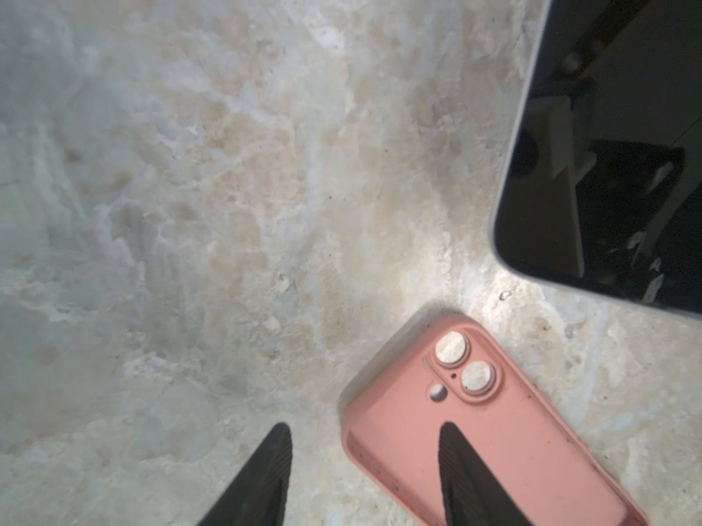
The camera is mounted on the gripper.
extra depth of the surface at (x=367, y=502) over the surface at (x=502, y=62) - 0.02 m
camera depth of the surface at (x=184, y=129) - 0.11 m
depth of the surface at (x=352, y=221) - 0.12 m
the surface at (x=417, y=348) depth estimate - 0.12 m
